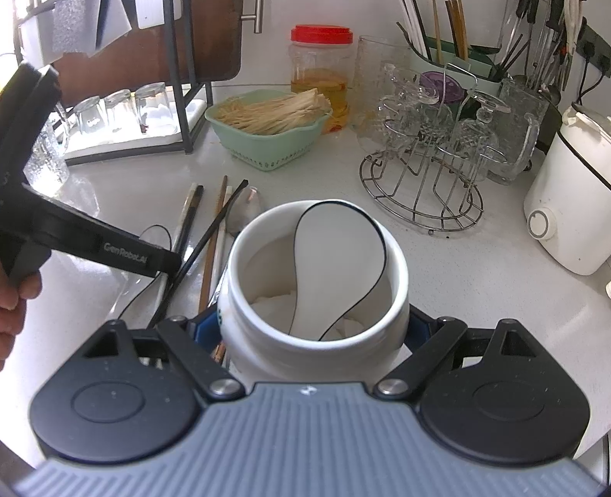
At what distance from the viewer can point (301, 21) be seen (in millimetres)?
351

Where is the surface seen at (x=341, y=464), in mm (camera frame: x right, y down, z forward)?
(6, 36, 37)

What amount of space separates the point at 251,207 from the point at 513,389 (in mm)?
260

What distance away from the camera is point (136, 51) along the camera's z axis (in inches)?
12.10

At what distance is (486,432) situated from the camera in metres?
0.038

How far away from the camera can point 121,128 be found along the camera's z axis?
374 millimetres

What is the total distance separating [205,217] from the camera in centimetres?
28.4

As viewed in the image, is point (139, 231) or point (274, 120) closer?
point (139, 231)

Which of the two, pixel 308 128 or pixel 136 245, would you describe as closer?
pixel 136 245

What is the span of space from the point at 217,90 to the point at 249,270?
18.80 inches

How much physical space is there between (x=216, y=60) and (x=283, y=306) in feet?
1.275

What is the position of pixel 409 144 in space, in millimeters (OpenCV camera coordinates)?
(132, -131, 326)

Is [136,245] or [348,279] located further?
[136,245]

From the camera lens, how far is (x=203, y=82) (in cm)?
35.8

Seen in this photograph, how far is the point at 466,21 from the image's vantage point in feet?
1.046

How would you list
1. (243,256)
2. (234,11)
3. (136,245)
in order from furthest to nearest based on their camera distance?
1. (234,11)
2. (136,245)
3. (243,256)

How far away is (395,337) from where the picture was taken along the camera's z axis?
3.53 inches

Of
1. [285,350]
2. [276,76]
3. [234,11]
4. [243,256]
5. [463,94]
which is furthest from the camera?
[276,76]

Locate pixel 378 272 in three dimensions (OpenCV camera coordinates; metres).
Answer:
(0.027, 0.009, 0.104)

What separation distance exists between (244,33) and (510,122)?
0.418 metres

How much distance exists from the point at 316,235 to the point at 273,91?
1.157 feet

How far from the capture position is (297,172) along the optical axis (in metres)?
0.342

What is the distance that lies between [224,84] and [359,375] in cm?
52.4
